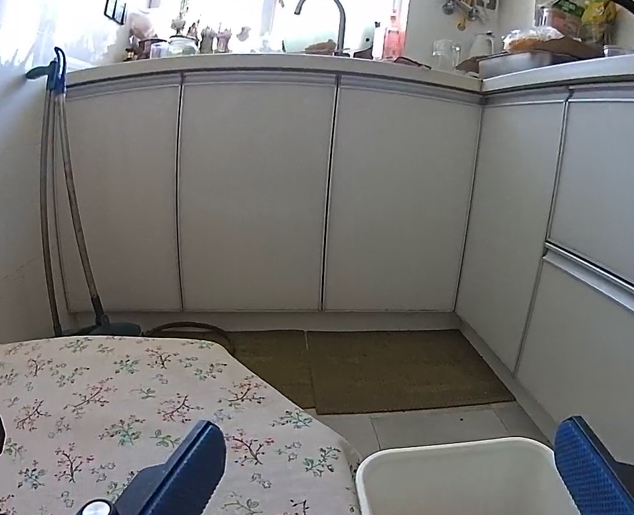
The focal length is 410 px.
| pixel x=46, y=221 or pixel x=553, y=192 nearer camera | pixel x=553, y=192 |
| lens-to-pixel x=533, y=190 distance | 77.7 centimeters |
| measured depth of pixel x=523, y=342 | 79.5 centimeters |
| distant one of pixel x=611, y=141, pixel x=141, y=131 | pixel x=141, y=131 |
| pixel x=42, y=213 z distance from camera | 83.7 centimeters |
